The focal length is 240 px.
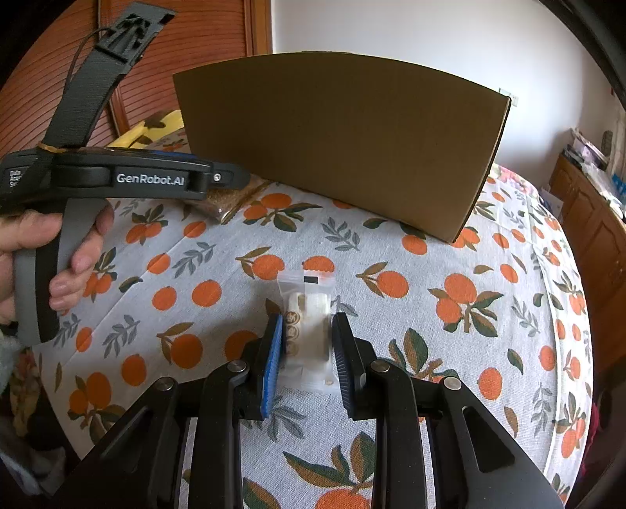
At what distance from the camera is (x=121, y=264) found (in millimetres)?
158

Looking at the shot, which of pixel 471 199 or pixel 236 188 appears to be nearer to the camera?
pixel 471 199

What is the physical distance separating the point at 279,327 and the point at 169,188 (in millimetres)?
85

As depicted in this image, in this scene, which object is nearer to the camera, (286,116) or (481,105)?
(481,105)

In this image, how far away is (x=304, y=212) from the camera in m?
0.193

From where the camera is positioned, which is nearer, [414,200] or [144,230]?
[414,200]

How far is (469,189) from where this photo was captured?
12.9 cm

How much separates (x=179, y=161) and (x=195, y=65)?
0.962 metres

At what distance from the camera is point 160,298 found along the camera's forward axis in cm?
13.9

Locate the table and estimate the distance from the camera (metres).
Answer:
[391,250], 0.165 metres

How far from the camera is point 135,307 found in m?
0.132

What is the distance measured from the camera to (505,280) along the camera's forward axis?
5.65 inches

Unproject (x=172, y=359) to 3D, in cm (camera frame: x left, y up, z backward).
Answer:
(7.6, -5.7, -11.2)

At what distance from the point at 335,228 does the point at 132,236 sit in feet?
0.604

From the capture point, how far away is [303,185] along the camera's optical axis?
8.22 inches

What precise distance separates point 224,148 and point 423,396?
10.16 inches

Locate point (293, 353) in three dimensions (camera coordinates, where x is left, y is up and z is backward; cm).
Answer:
(0.6, -4.4, -10.5)

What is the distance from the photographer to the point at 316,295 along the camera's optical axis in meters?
0.124
